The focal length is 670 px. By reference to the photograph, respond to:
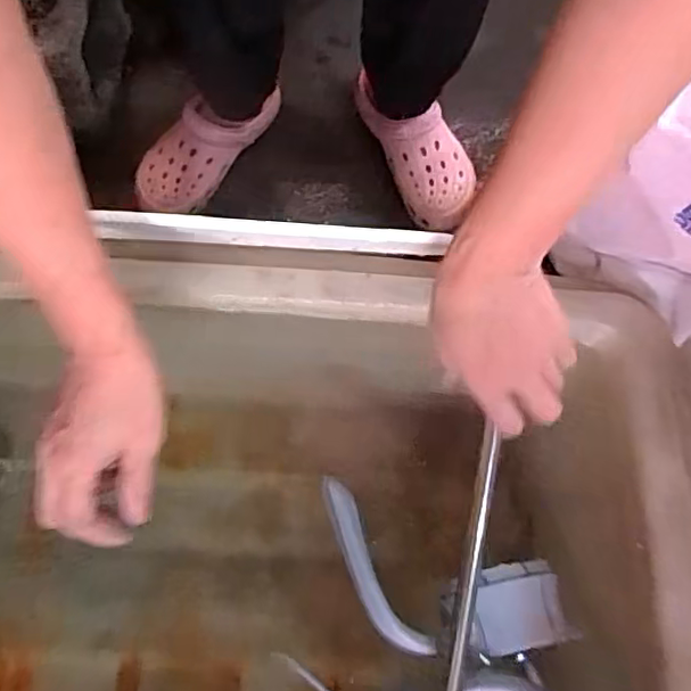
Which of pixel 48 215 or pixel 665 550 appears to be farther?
pixel 665 550

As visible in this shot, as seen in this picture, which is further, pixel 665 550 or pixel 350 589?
pixel 350 589

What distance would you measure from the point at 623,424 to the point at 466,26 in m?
0.40

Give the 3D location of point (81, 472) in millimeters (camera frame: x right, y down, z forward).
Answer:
(-152, 72, 383)

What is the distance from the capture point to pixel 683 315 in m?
0.63

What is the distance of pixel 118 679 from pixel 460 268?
501 mm

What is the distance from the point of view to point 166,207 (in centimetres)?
80.4

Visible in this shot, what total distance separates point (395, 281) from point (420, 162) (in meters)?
0.34

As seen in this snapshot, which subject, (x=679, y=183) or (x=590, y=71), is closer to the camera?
(x=590, y=71)

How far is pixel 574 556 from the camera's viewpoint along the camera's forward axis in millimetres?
614

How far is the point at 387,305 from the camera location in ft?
1.80

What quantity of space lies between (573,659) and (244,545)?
1.012 feet

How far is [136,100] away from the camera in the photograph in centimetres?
88.2

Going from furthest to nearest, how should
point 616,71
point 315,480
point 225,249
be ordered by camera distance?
point 315,480
point 225,249
point 616,71

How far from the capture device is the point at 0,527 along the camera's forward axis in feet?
2.12

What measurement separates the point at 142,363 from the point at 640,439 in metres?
0.38

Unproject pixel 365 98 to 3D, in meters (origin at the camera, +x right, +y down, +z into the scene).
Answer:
(0.026, -0.324, 0.859)

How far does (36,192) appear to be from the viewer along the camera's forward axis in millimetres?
334

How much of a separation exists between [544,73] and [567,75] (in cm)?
1.6

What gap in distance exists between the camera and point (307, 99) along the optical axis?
3.070ft

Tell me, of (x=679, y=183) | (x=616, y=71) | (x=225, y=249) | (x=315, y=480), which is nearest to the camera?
(x=616, y=71)

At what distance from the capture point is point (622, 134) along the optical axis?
0.34 meters

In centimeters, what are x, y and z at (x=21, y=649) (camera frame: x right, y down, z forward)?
(-29.9, 27.7, 62.5)
